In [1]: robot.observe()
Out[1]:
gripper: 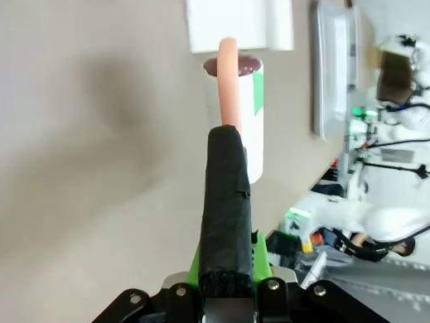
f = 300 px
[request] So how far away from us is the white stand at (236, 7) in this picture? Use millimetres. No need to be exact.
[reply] 300
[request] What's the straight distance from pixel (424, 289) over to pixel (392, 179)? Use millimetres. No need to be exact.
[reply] 1707
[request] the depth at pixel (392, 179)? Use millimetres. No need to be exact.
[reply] 3009
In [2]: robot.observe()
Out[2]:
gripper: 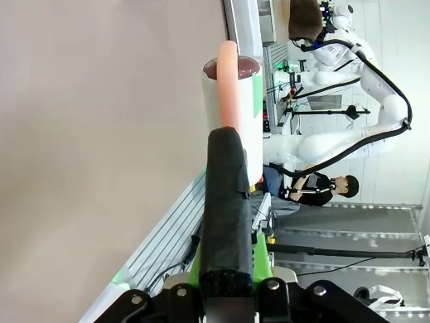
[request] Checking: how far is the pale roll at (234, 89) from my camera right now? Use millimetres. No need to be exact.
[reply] 179
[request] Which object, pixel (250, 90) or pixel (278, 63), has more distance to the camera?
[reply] pixel (278, 63)
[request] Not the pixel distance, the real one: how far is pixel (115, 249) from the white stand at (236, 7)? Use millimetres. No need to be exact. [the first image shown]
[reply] 284
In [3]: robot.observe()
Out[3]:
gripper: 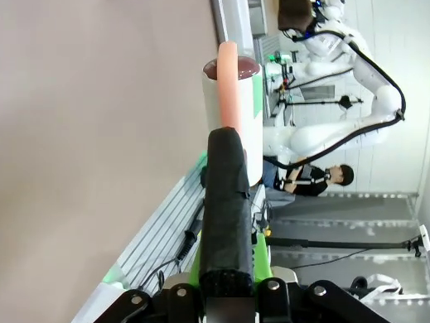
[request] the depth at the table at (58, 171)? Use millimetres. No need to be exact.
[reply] 305
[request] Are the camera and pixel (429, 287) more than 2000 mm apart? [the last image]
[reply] yes
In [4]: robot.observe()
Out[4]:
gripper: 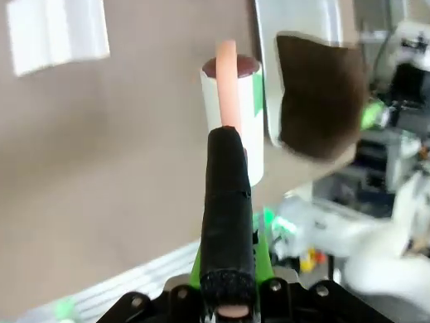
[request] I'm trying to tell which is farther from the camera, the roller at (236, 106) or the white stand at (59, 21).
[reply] white stand
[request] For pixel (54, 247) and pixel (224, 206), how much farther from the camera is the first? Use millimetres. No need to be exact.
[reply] 289
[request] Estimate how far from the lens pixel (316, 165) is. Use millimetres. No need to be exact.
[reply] 789
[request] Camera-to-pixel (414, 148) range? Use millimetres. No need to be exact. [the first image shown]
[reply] 2514
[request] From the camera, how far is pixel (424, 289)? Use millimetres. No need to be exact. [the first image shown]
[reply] 3073
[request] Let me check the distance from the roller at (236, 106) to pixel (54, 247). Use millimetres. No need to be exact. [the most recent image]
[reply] 384
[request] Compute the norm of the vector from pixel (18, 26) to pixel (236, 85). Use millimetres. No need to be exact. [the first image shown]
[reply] 161
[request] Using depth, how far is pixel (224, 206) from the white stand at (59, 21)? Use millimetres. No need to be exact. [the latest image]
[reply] 289
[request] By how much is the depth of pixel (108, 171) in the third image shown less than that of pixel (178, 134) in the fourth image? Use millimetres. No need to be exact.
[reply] 118
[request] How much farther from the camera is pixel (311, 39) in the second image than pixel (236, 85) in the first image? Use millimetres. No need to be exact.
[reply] 766
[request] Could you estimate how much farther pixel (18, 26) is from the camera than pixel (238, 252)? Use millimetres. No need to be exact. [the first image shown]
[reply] 63
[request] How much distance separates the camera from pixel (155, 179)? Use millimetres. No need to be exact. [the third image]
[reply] 502
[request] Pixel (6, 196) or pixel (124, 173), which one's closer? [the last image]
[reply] pixel (6, 196)
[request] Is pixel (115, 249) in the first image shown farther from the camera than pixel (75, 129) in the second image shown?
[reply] no
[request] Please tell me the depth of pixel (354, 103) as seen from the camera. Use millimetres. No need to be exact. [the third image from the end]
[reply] 3034
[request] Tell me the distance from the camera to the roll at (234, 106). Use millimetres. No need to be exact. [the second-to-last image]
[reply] 183
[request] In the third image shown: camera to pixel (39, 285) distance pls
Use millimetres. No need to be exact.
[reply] 268
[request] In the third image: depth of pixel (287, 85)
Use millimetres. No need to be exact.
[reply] 2398
